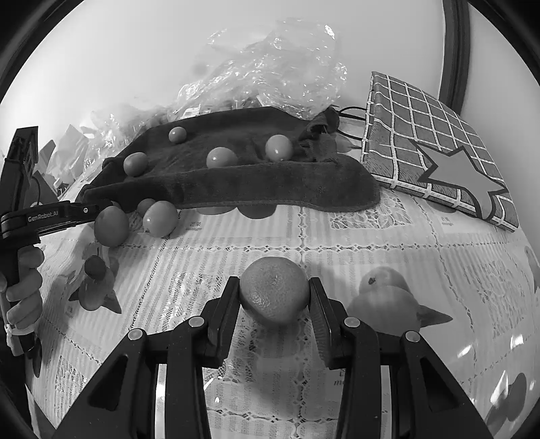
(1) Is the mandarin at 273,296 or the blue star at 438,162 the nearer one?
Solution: mandarin
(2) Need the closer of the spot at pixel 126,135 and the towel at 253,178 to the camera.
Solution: towel at 253,178
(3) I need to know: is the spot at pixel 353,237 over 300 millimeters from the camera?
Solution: no
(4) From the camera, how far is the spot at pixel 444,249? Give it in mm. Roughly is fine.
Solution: 138
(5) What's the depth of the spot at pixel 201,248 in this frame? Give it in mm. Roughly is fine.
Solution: 167
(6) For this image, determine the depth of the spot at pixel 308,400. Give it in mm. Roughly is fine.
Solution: 83
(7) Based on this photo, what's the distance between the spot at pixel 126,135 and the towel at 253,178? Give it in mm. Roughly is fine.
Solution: 414
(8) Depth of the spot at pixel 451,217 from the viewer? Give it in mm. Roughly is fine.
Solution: 158
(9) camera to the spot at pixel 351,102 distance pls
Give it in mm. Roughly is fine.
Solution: 432
